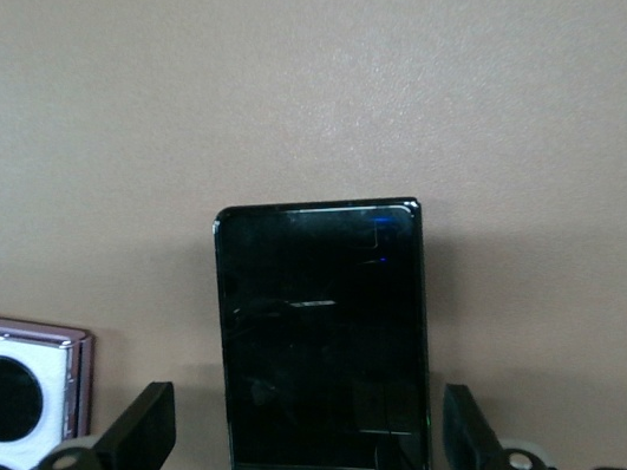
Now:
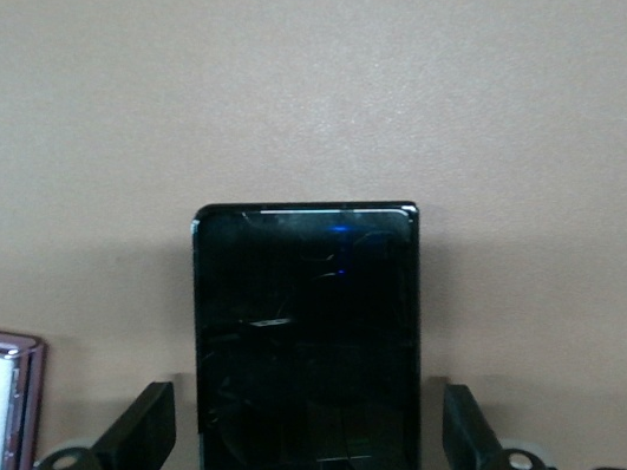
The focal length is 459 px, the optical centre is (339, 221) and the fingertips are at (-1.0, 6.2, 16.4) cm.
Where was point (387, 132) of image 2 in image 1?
[390, 133]
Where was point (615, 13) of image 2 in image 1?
[611, 3]
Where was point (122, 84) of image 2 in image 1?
[147, 101]
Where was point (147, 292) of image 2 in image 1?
[178, 288]
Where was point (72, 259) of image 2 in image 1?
[112, 260]
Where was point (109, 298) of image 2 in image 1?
[145, 294]
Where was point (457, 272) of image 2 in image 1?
[462, 262]
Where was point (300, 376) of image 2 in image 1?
[315, 363]
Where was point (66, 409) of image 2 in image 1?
[114, 393]
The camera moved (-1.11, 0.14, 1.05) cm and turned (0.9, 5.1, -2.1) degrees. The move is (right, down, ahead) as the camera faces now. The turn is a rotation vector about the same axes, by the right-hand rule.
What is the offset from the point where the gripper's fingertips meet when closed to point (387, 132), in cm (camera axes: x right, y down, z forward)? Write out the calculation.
In image 1: (390, 133)
Lens distortion: small
Corrected for the turn = (390, 133) rotated by (-0.9, -5.1, 2.1) degrees = (352, 142)
Shift in x = 352 - 387 = -35 px
Pixels from centre = 352 - 339 = 13 px
Depth = (focal length × move right - pixels from centre × move ahead) / shift = (459 × (-1.11) - 13 × 1.05) / (-35) = (-509.49 - 13.65) / (-35) = -523.14 / (-35) = 14.9 cm
Right of the camera = (x - centre x) × depth / focal length = (387 - 339) × 14.9 / 459 = 1.6 cm
Down from the camera = (y - centre y) × depth / focal length = (132 - 221) × 14.9 / 459 = -2.9 cm
From the fingertips = (right, down, depth) - fingertips = (1.6, -2.9, 14.9) - (-1.0, 6.2, 16.4) = (2.6, -9.1, -1.5) cm
Between the fingers? no
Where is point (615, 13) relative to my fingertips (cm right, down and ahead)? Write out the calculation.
In image 1: (611, 3)
Lens distortion: small
Corrected for the turn = (611, 3) rotated by (-0.9, -5.1, 2.1) degrees = (564, 31)
Shift in x = 564 - 615 = -51 px
Pixels from centre = 564 - 339 = 225 px
Depth = (focal length × move right - pixels from centre × move ahead) / shift = (459 × (-1.11) - 225 × 1.05) / (-51) = (-509.49 - 236.25) / (-51) = -745.74 / (-51) = 14.6 cm
Right of the camera = (x - centre x) × depth / focal length = (615 - 339) × 14.6 / 459 = 8.8 cm
Down from the camera = (y - centre y) × depth / focal length = (13 - 221) × 14.6 / 459 = -6.6 cm
From the fingertips = (right, down, depth) - fingertips = (8.8, -6.6, 14.6) - (-1.0, 6.2, 16.4) = (9.8, -12.8, -1.8) cm
Between the fingers? no
